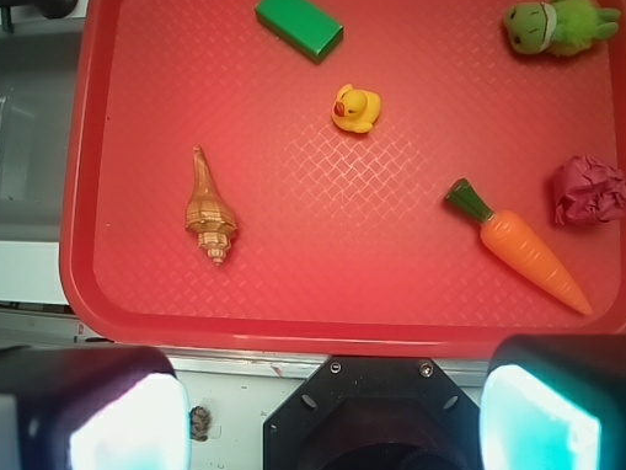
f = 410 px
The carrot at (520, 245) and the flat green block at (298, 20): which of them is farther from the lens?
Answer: Between the carrot at (520, 245) and the flat green block at (298, 20), the more distant from the lens is the flat green block.
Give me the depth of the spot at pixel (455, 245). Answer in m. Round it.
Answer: The spot at pixel (455, 245) sits 0.28 metres from the camera.
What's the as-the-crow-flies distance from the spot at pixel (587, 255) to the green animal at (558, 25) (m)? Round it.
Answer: Measured point to point, the spot at pixel (587, 255) and the green animal at (558, 25) are 0.16 metres apart.
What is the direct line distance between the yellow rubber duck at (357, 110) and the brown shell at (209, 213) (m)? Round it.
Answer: The distance of the yellow rubber duck at (357, 110) from the brown shell at (209, 213) is about 0.12 metres.
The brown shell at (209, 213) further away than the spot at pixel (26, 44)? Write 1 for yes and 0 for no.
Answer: 0
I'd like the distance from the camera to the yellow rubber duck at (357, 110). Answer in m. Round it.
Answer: In this image, the depth of the yellow rubber duck at (357, 110) is roughly 0.28 metres.
